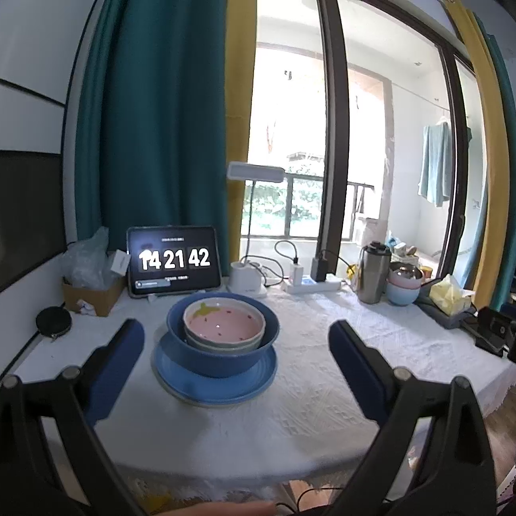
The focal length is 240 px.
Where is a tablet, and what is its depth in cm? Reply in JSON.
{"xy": [170, 258], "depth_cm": 62.4}
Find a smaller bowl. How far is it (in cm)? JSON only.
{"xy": [399, 296], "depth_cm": 56.1}
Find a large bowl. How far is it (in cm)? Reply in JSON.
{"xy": [203, 362], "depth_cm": 31.5}
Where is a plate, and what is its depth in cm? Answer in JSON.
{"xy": [192, 387], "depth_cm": 31.6}
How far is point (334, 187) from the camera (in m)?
0.786
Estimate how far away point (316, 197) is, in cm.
230.2
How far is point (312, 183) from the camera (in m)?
2.248
